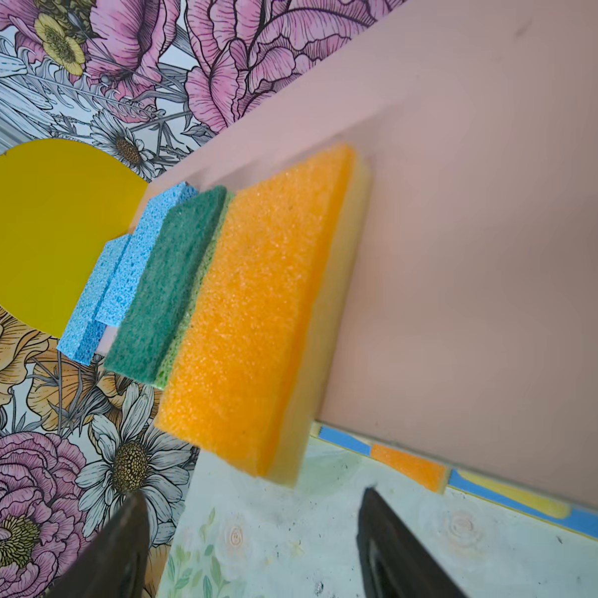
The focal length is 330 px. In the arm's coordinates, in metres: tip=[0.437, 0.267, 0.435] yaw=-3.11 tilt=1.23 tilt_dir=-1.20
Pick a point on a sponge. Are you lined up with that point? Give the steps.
Sponge: pixel (253, 362)
Going straight down, the gripper lands at: (526, 554)
Offset right in the picture ~ 0.001 m
Offset up in the picture ~ 0.043 m
Picture right, in the arm's axes = (cos(yaw), sin(yaw)) = (cos(-3.11), sin(-3.11)) = (-1.000, -0.032)
Picture up, in the arm's axes = (-sin(yaw), cos(yaw)) = (0.032, -1.000)
Move = offset right * picture right + offset up * picture up = 0.001 * (-1.000, -0.032) + 0.043 * (0.032, -1.000) = (0.000, -0.043) m
Goal = tip + move = (0.437, 0.267) + (0.000, -0.043) = (0.437, 0.224) m
Distance to move = sqrt(0.000**2 + (-0.043)**2) = 0.043 m
Lined up (within 0.02 m)? 0.043 >= 0.02, so no
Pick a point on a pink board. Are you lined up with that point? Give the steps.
Pink board: pixel (538, 341)
Going straight down, the gripper lands at: (526, 554)
Offset right in the picture ~ 0.077 m
Offset up in the picture ~ 0.027 m
Picture right, in the arm's axes = (cos(yaw), sin(yaw)) = (cos(-3.11), sin(-3.11)) = (-1.000, -0.032)
Picture up, in the arm's axes = (-sin(yaw), cos(yaw)) = (0.032, -1.000)
Move = offset right * picture right + offset up * picture up = 0.077 * (-1.000, -0.032) + 0.027 * (0.032, -1.000) = (-0.076, -0.029) m
Goal = tip + move = (0.437, 0.267) + (-0.076, -0.029) = (0.361, 0.238) m
Distance to move = sqrt((-0.076)**2 + (-0.029)**2) = 0.081 m
Lined up (within 0.02 m)? 0.081 >= 0.02, so no
